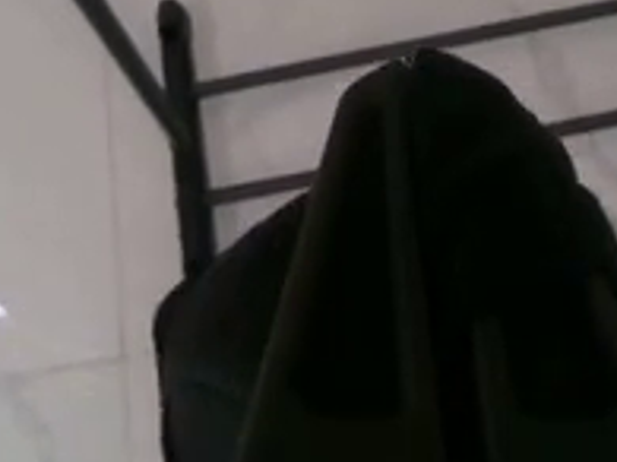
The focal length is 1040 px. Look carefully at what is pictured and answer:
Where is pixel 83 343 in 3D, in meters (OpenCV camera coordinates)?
(-0.245, 0.122, 1.153)

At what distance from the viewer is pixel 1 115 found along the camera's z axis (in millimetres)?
1254

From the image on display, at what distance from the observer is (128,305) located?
1.16 metres

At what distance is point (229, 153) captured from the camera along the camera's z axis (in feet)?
3.96

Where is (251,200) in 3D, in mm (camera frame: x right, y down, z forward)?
(-63, -35, 1178)

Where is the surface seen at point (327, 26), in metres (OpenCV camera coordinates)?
(0.025, -0.250, 1.242)

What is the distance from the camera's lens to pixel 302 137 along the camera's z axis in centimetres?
119.9

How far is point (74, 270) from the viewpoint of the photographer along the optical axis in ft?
3.87

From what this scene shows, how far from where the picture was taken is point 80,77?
1.26 m

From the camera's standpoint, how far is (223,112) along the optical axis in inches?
48.16

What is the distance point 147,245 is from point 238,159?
14.4 centimetres

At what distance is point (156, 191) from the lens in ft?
3.93

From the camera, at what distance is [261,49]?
124.4 centimetres
